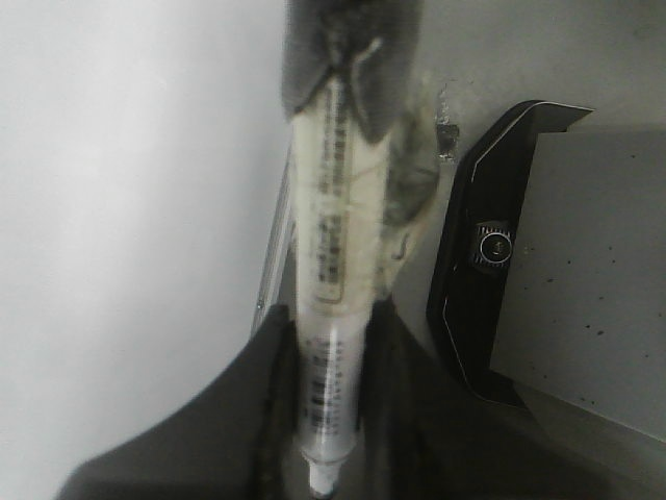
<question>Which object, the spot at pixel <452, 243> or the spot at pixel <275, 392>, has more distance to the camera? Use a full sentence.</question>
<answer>Between the spot at pixel <275, 392> and the spot at pixel <452, 243>, the one that lies farther from the camera is the spot at pixel <452, 243>.</answer>
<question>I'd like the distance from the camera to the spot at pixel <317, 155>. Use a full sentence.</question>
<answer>Seen from the camera, the spot at pixel <317, 155> lies at a depth of 8.1 cm.</answer>
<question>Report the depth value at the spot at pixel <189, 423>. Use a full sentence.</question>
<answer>The spot at pixel <189, 423> appears at a camera distance of 7.1 cm.</answer>
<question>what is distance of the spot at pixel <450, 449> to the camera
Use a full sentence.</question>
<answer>The camera is separated from the spot at pixel <450, 449> by 6.6 cm.</answer>
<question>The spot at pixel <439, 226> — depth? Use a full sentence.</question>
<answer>In this image, the depth of the spot at pixel <439, 226> is roughly 99.2 cm.</answer>
